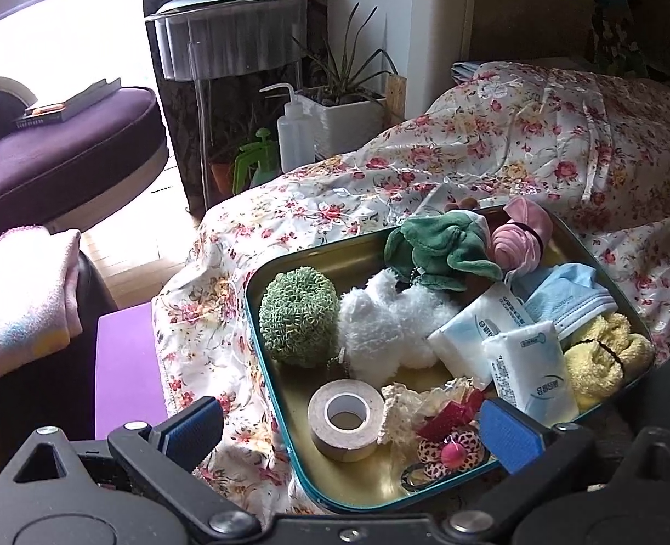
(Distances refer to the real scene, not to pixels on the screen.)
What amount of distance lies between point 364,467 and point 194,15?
2.454 ft

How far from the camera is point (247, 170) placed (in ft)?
2.77

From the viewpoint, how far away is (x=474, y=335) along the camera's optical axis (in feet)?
0.86

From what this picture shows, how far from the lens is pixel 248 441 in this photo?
12.11 inches

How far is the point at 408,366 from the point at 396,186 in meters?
0.23

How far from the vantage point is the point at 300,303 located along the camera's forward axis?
0.26m

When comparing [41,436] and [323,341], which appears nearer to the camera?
[41,436]

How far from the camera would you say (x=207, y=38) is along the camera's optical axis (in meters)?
0.65

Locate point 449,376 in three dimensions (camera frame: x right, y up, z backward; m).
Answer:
(0.081, -0.073, -0.275)

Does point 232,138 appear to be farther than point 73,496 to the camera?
Yes

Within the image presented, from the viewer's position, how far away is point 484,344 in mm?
248

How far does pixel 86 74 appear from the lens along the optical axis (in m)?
0.84

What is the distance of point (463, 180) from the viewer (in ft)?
1.47

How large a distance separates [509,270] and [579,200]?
0.15m

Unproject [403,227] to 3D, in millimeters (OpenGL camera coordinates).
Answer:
(52, 35, -308)

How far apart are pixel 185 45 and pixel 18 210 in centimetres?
42.6

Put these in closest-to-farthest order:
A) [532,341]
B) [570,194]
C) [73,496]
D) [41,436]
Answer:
[73,496], [41,436], [532,341], [570,194]

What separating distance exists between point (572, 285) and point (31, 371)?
0.55 meters

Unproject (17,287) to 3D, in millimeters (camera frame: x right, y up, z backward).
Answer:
(-391, -9, -390)

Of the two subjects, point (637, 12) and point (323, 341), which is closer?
point (323, 341)

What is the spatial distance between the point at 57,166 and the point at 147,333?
417 millimetres

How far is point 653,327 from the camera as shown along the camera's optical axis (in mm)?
295

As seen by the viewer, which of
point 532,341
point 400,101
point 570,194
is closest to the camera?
point 532,341
